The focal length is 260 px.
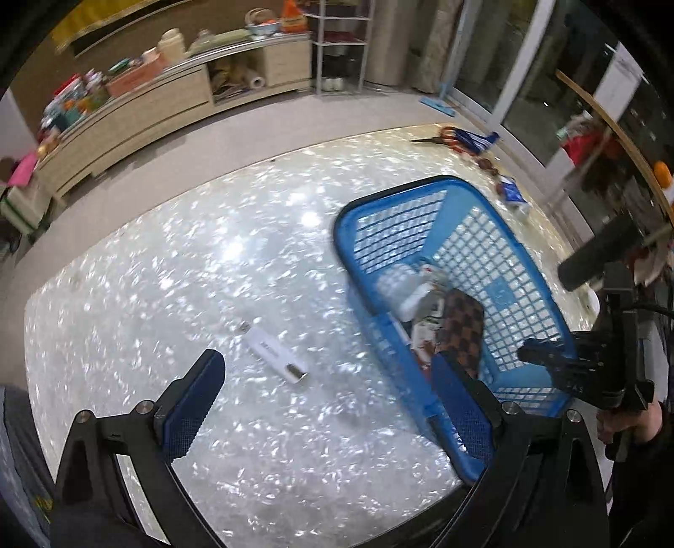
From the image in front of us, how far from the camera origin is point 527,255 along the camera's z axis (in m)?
0.21

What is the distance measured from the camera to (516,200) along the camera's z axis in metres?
0.41

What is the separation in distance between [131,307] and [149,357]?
0.287ft

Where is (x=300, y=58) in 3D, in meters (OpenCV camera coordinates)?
(-0.179, -1.290, 1.083)

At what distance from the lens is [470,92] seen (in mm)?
1349

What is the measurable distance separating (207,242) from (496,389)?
0.46 metres

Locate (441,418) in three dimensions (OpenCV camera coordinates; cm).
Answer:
(8.0, 10.0, 15.5)

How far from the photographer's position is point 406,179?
42.8 cm

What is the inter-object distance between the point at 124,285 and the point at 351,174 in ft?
1.40

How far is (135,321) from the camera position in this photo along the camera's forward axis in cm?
29.3

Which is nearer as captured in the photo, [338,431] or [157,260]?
[338,431]

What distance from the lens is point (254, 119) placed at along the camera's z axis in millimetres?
1185

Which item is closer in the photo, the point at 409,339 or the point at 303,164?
the point at 409,339

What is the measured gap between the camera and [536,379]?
0.701ft

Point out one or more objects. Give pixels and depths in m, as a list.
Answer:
- blue plastic basket [497, 295]: 0.265 m
- white USB stick [276, 356]: 0.281 m

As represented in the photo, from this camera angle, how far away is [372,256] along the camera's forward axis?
0.968ft

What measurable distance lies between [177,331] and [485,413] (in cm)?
34.5

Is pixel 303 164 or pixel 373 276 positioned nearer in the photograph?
pixel 373 276
